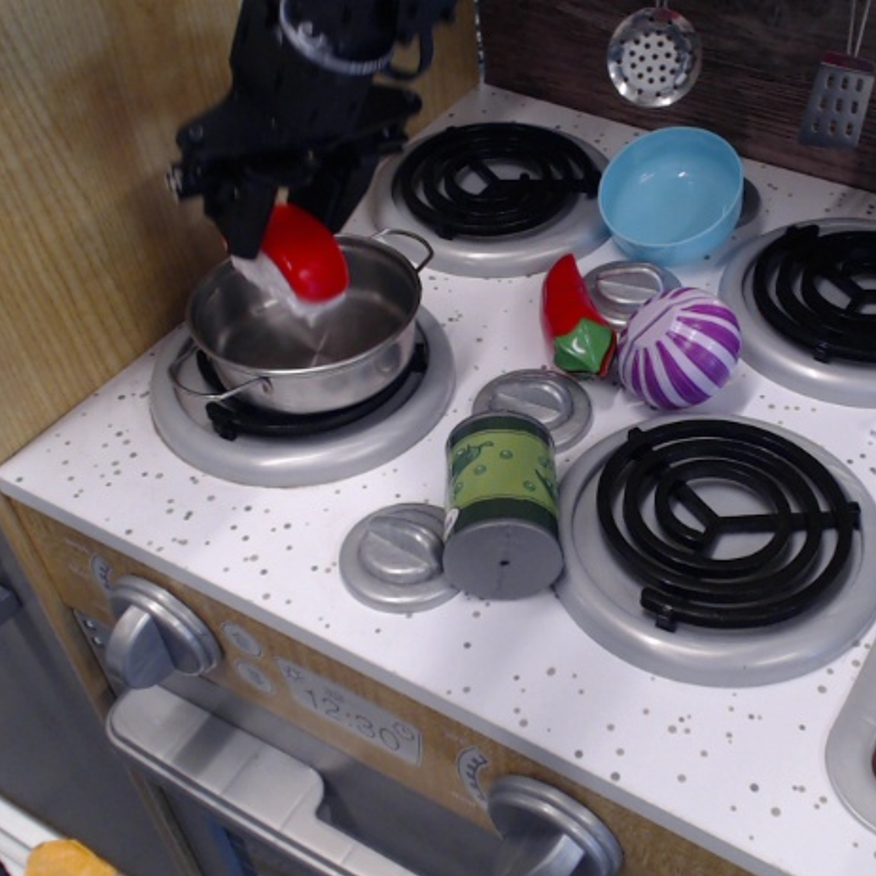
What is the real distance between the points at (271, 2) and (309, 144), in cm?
5.0
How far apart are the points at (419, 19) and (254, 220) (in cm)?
10.5
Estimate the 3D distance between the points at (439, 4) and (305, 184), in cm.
11.9
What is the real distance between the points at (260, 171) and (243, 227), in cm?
2.6
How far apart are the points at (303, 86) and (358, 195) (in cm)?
7.3
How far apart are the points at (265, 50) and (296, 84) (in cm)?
2.0
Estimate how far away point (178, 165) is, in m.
0.414
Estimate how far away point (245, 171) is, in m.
0.421
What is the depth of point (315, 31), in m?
0.387
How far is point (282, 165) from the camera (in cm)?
43.6
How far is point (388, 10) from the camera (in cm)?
38.1
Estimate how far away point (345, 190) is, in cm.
45.9
